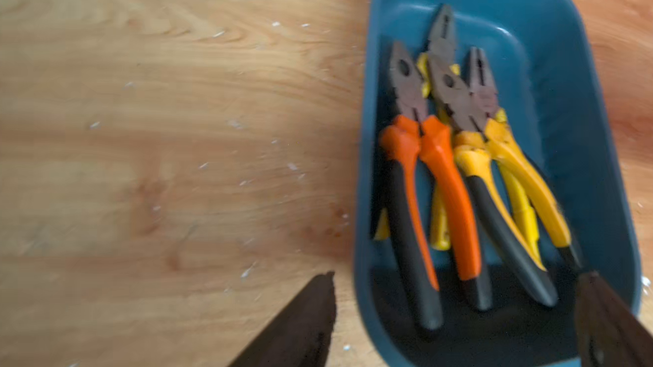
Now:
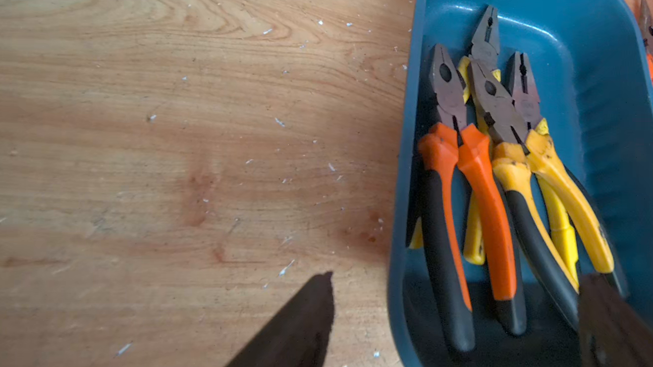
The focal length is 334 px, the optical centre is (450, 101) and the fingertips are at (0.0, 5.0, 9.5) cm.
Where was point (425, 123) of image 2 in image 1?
[385, 116]
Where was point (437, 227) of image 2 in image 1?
[401, 217]
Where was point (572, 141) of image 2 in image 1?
[529, 128]
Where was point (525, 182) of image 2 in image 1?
[485, 167]
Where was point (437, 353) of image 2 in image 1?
[407, 336]
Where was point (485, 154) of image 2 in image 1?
[446, 143]
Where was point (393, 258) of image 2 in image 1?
[358, 250]
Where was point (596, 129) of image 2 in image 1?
[550, 117]
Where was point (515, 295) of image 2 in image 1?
[479, 274]
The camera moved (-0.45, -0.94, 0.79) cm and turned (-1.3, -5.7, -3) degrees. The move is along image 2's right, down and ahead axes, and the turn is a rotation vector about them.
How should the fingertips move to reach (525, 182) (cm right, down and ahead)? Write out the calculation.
Match in image 1: (485, 167)
Lens distortion: small
Corrected for the turn = (485, 167) rotated by (1.3, 5.7, 3) degrees = (515, 163)
Disparity in y = 163 - 182 = -19 px
Pixels from centre = 163 - 101 = 62 px
Depth = (focal length * move down - pixels from centre * move ahead) / disparity = (334 * (-0.94) - 62 * 0.79) / (-19) = (-313.96 - 48.98) / (-19) = -362.94 / (-19) = 19.1 cm
Right of the camera ~ 4.3 cm
Down from the camera ~ 4.4 cm
Offset = (right, down, depth) - fingertips = (4.3, 4.4, 19.1) - (0.0, 5.0, 9.5) = (4.3, -0.6, 9.6) cm
Would the fingertips close on that exact spot? no
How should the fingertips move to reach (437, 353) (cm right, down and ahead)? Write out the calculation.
Match in image 1: (407, 336)
Lens distortion: small
Corrected for the turn = (407, 336) rotated by (1.3, 5.7, 3) degrees = (429, 321)
Disparity in y = 321 - 353 = -32 px
Pixels from centre = 321 - 101 = 220 px
Depth = (focal length * move down - pixels from centre * move ahead) / disparity = (334 * (-0.94) - 220 * 0.79) / (-32) = (-313.96 - 173.8) / (-32) = -487.76 / (-32) = 15.2 cm
Right of the camera ~ -0.6 cm
Down from the camera ~ 10.8 cm
Offset = (right, down, depth) - fingertips = (-0.6, 10.8, 15.2) - (0.0, 5.0, 9.5) = (-0.6, 5.8, 5.7) cm
Would the fingertips close on that exact spot? no
